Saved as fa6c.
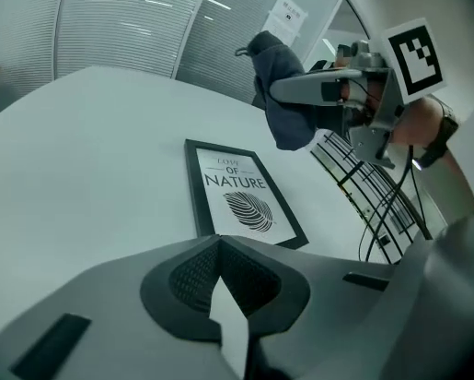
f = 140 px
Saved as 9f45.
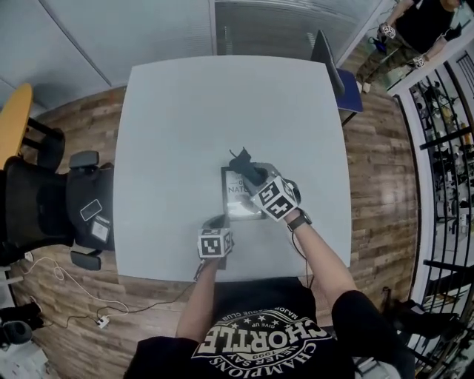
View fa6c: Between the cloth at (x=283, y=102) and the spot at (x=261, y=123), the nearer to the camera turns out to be the cloth at (x=283, y=102).
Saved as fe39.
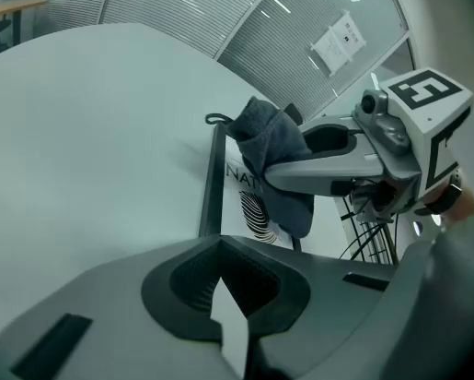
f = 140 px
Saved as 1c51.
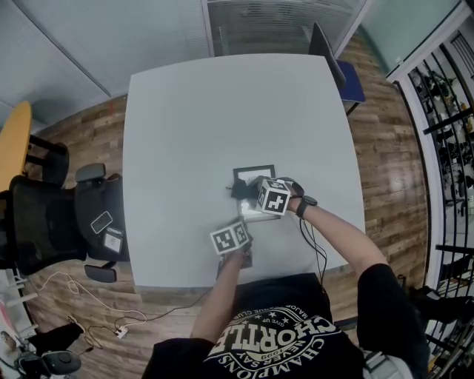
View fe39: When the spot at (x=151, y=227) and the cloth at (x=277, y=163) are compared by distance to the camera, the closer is the spot at (x=151, y=227).
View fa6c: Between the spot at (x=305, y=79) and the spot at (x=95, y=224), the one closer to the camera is the spot at (x=95, y=224).
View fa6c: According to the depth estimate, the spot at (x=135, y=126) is 17.6cm from the camera.
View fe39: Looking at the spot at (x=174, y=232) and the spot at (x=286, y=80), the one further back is the spot at (x=286, y=80).
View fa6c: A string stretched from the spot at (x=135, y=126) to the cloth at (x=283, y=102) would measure 22.2cm.
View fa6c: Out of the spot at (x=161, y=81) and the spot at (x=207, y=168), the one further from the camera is the spot at (x=161, y=81).
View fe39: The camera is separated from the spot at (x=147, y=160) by 10.8cm.
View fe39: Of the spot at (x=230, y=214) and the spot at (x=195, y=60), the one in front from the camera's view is the spot at (x=230, y=214).
